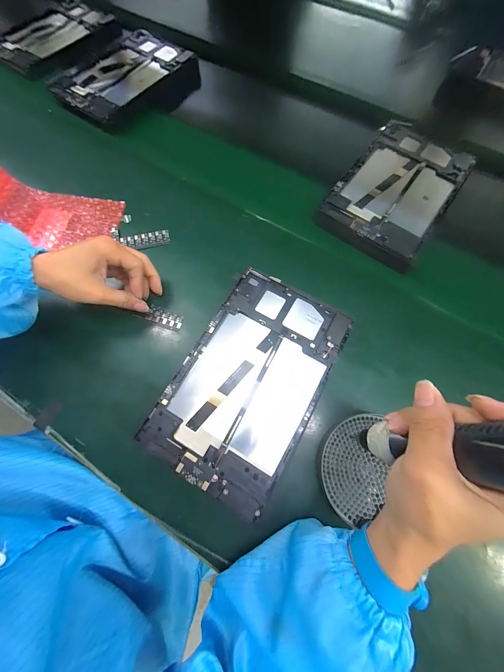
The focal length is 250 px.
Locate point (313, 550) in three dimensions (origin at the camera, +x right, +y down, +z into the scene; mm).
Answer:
(49, 171, 202)

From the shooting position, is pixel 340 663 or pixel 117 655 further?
pixel 117 655

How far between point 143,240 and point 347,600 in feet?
1.423

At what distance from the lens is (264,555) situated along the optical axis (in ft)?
0.771

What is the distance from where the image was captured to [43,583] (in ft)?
0.594

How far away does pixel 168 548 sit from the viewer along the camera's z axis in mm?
335

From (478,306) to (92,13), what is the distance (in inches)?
37.65

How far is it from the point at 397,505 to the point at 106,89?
700 mm

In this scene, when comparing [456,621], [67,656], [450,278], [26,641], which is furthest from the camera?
[450,278]

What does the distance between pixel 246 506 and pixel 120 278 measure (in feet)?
0.997

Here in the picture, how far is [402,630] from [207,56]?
0.898 meters

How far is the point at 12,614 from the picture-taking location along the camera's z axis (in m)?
0.158

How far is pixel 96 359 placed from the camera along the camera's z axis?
1.058 ft

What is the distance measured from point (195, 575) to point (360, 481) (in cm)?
27.0

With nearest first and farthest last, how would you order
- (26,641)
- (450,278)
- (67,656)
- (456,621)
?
(26,641)
(67,656)
(456,621)
(450,278)

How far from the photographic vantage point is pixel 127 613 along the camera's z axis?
0.741 feet

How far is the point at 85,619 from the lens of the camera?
0.214 meters

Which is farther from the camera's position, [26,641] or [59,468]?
[59,468]

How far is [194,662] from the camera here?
7.77 inches

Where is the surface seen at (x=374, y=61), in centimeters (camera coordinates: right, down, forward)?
(33.7, -75.6, 69.6)

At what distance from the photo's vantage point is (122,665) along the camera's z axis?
18.7 centimetres

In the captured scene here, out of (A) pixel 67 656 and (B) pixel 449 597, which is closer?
(A) pixel 67 656

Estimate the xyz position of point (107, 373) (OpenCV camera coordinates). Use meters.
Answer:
(-0.179, 0.047, 0.313)
